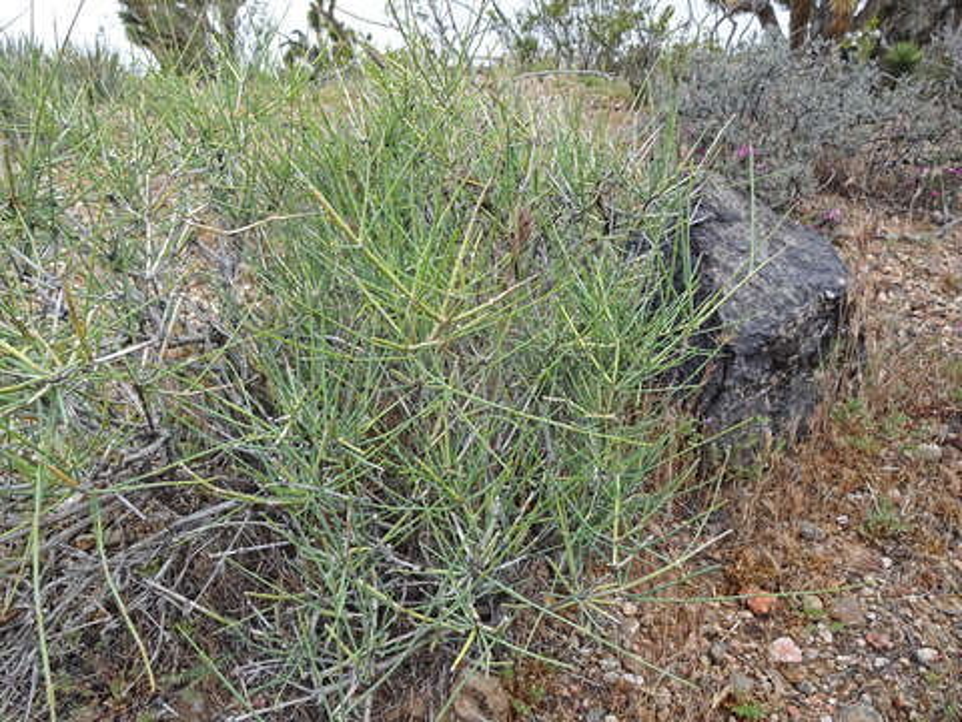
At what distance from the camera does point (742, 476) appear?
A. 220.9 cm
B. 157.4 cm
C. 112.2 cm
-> B. 157.4 cm
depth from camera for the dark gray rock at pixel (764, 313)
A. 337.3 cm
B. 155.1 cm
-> B. 155.1 cm
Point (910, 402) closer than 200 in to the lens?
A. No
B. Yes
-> B. Yes
